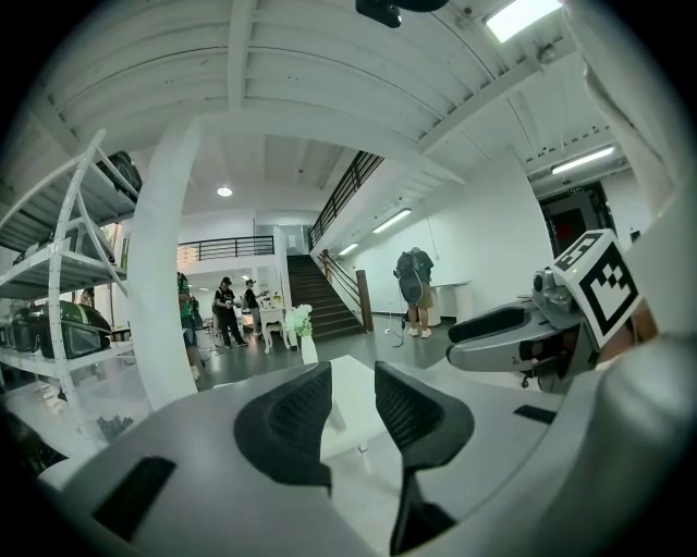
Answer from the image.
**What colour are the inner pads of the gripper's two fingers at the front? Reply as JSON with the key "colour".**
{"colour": "black"}

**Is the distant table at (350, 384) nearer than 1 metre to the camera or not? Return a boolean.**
true

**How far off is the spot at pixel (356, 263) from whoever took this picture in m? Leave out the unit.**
5.57

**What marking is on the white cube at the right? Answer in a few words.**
A black and white square-patterned marker

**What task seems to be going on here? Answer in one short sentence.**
The gripper is held open over a white surface, but no clear task can be made out.

